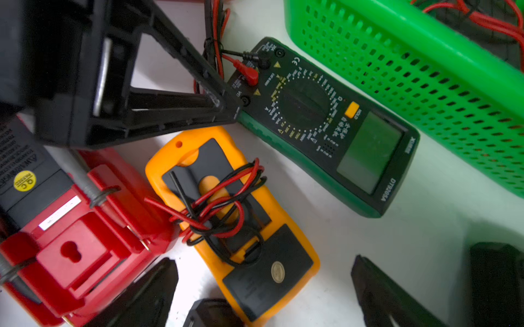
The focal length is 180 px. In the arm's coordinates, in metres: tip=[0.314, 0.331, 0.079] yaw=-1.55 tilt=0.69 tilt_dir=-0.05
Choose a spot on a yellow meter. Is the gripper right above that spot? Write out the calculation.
Yellow meter: pixel (266, 272)
Going straight down, the gripper lands at: (260, 252)
Offset right in the image ~ 0.004 m
Offset up in the image ~ -0.012 m
Image right, in the arm's axes = (cos(yaw), sin(yaw)) = (cos(-1.55), sin(-1.55)) = (0.021, -1.000)
Image up, in the arm's axes = (-sin(yaw), cos(yaw)) = (1.000, 0.021)
Move = offset right * image right + offset up * image up = 0.004 * (0.021, -1.000) + (-0.012) * (1.000, 0.021) = (-0.012, -0.004) m
Target = tip + move = (0.314, 0.331) + (-0.012, -0.004) = (0.302, 0.327) m
Length of the move = sqrt((-0.012)**2 + (-0.004)**2) = 0.013 m
Lined up (within 0.02 m)? 0.013 < 0.02, so yes
